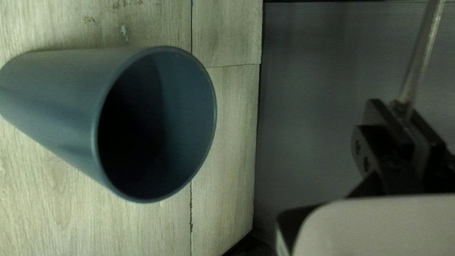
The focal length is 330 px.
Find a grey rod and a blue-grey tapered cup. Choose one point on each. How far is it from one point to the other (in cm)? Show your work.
Grey rod: at (405, 103), depth ~ 14.7 cm
Blue-grey tapered cup: at (112, 105), depth ~ 27.0 cm
Difference in the image plane ~ 18.3 cm
Depth difference = 27.0 - 14.7 = 12.3 cm
Straight-line distance = sqrt(difference in the image plane**2 + depth difference**2) = sqrt(18.3**2 + 12.3**2) = 22.0 cm
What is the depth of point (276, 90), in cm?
59.4
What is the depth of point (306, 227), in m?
0.079
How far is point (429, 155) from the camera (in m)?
0.121
